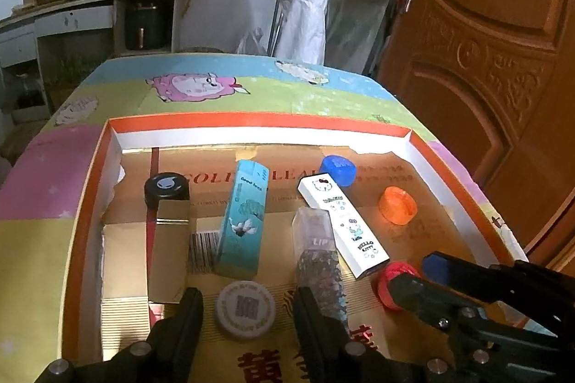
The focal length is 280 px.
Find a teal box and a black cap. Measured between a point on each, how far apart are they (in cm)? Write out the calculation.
Teal box: at (244, 218), depth: about 15.9 cm
Black cap: at (167, 190), depth: about 16.9 cm
Offset in the image plane: about 5.1 cm
Depth offset = 16.9 - 15.9 = 1.0 cm
Straight-line distance = sqrt(offset in the image plane^2 + depth offset^2) = sqrt(5.1^2 + 1.0^2) = 5.2 cm
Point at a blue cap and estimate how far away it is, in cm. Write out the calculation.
Location: (338, 169)
Edges: (322, 158), (355, 180)
Size in pixels = sqrt((355 - 322)^2 + (180 - 158)^2) = 40 px
Physical size: about 3.2 cm
Distance = focal length * physical size / size in pixels = 280 * 3.2 / 40 = 22.4 cm
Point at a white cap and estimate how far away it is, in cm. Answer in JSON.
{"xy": [246, 309], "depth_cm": 12.8}
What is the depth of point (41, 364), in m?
0.100
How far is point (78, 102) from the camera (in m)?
0.279
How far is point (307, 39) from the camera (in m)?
1.103
